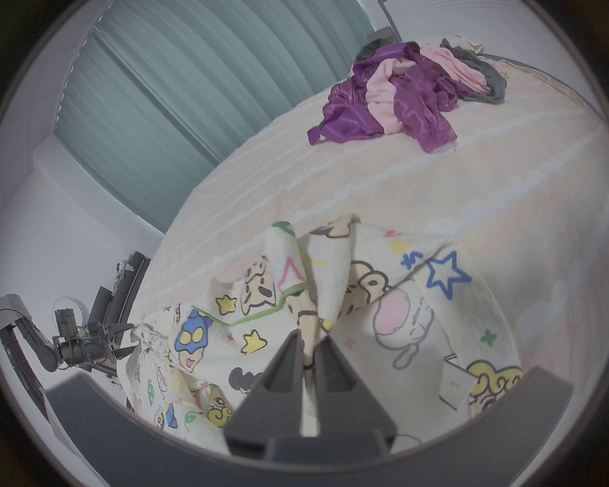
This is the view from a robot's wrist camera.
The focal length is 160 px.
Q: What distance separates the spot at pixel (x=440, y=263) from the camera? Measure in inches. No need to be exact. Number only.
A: 3
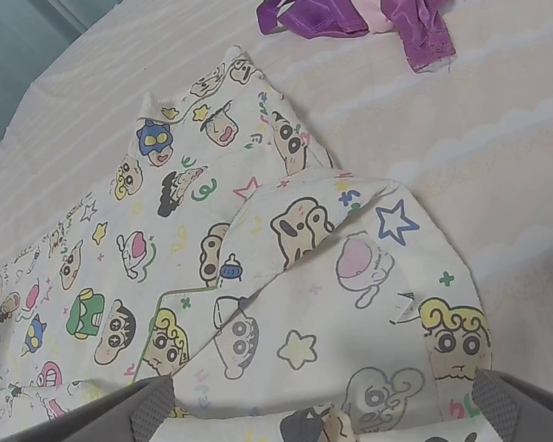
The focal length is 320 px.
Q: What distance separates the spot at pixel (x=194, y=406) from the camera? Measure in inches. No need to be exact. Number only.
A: 7
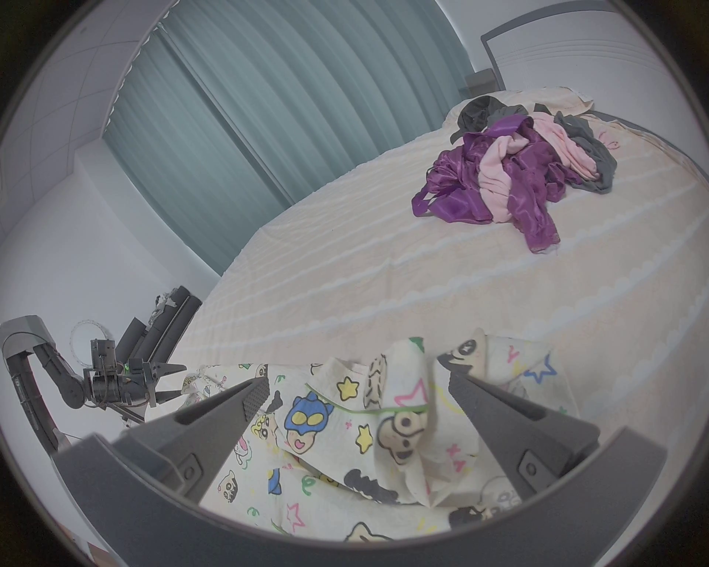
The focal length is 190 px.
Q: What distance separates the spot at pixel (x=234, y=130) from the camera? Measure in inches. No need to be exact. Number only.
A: 43
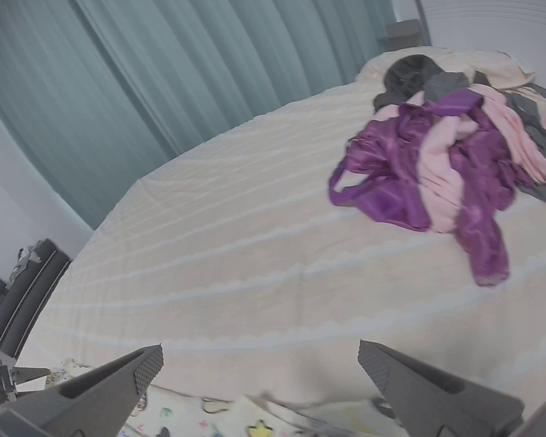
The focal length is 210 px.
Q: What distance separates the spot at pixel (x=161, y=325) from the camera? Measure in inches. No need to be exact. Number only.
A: 10
